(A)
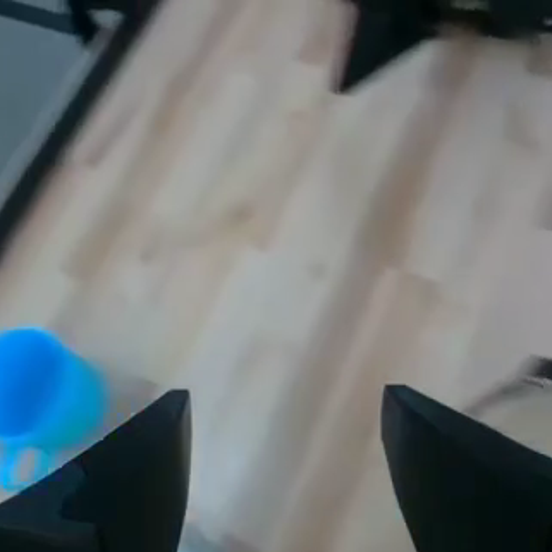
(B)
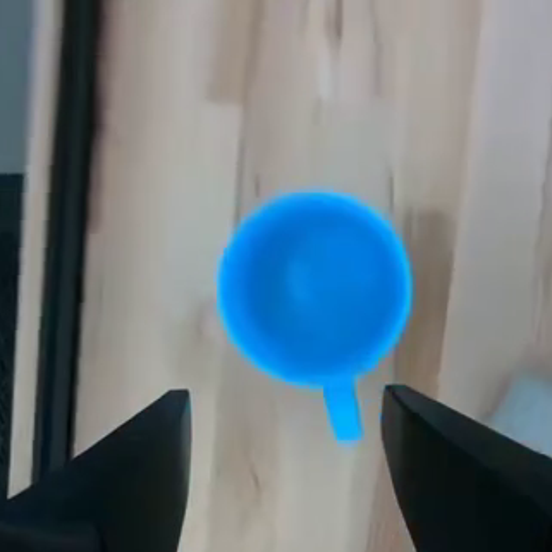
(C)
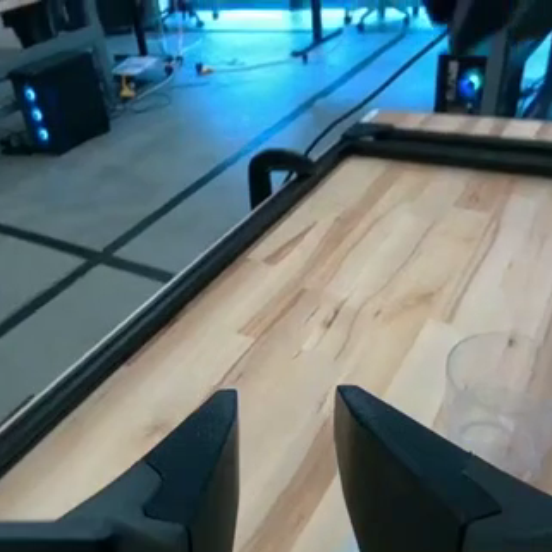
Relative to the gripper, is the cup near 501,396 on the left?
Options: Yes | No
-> No
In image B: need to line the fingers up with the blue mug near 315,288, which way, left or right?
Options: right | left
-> right
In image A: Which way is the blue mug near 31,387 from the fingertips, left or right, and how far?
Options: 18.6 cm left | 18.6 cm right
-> 18.6 cm left
